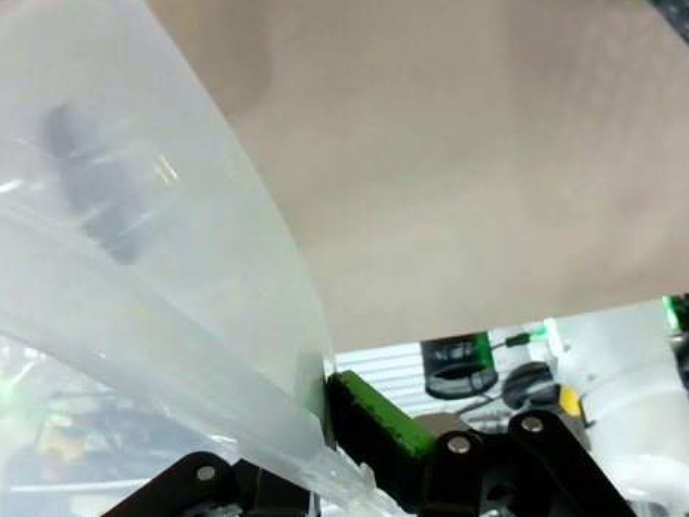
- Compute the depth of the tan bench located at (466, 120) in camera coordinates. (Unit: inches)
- 9.6in
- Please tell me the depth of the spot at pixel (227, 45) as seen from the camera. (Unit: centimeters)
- 20.8cm
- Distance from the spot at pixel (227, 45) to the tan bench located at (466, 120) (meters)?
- 0.114m
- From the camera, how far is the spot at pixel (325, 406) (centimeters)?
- 13.4cm
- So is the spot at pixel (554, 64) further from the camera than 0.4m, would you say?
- no
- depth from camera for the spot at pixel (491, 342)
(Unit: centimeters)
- 58.3cm
